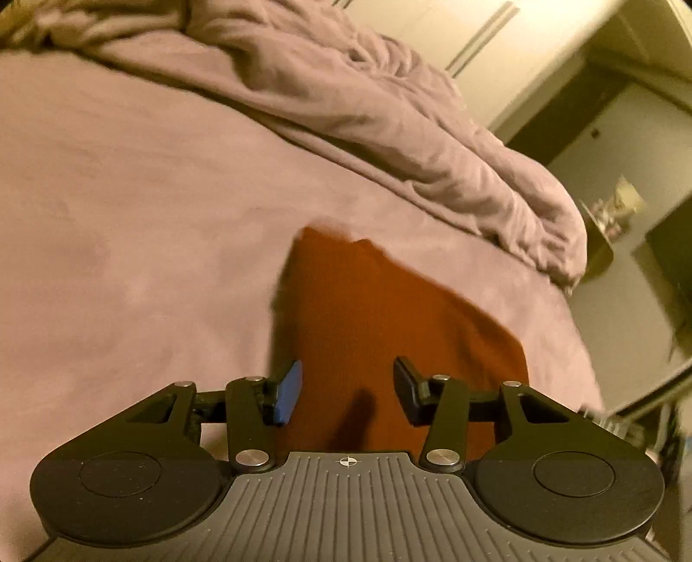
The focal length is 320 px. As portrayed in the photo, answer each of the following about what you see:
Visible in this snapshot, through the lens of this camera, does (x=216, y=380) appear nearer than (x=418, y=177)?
Yes

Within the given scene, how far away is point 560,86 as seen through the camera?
268.1cm

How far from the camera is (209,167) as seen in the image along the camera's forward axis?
0.299 m

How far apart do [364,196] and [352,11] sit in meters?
1.801

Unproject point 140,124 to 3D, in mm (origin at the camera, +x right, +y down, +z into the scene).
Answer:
(-231, -180, 274)

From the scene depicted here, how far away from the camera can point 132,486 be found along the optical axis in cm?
4.3

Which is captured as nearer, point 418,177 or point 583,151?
point 418,177

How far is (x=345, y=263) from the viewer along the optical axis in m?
0.254

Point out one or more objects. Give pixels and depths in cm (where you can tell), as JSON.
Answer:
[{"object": "crumpled mauve duvet", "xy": [389, 108], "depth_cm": 45.0}, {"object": "small rust-orange knitted garment", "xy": [381, 311]}, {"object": "mauve bed sheet", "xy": [130, 216], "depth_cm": 21.6}]

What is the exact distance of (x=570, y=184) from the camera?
2.310m

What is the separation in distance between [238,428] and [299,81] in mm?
456

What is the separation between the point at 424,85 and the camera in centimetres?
74.1

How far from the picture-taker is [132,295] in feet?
0.612

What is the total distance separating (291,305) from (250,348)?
0.180ft

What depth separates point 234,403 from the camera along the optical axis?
83 millimetres

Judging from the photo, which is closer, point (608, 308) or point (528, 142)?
point (608, 308)

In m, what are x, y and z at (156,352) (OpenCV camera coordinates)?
(-0.120, 0.042, 0.177)

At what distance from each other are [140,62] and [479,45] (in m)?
1.982
